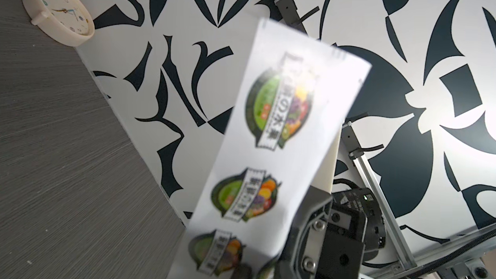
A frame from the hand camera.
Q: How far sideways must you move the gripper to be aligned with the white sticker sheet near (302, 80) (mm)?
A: Right by 11 mm.
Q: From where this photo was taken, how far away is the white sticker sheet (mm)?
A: ~67 mm.
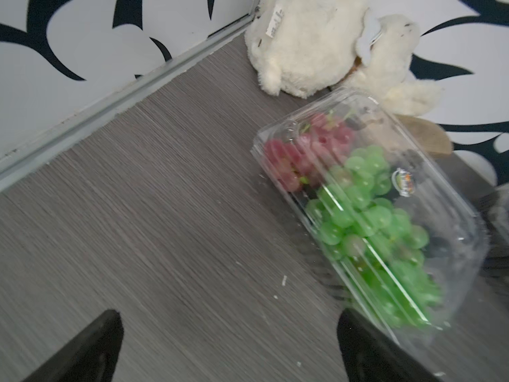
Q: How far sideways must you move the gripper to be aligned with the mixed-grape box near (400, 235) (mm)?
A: Right by 143 mm.
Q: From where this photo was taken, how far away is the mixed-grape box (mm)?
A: ~185 mm.
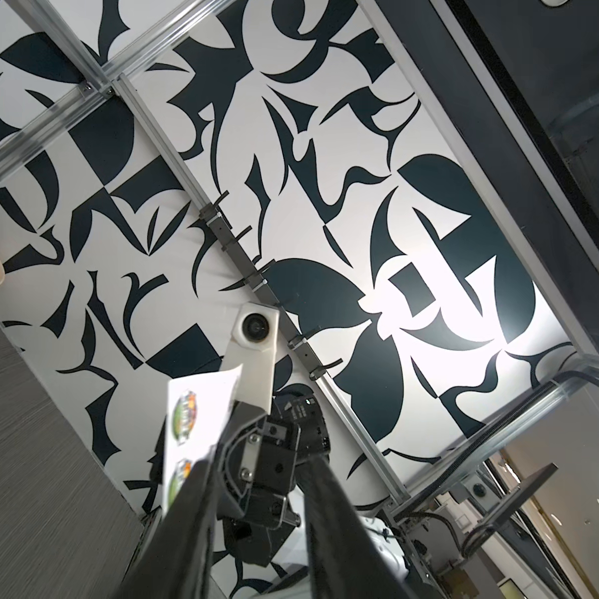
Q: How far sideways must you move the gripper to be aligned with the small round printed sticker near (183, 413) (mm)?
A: Left by 31 mm.
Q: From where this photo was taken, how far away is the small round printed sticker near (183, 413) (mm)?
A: ~147 mm.
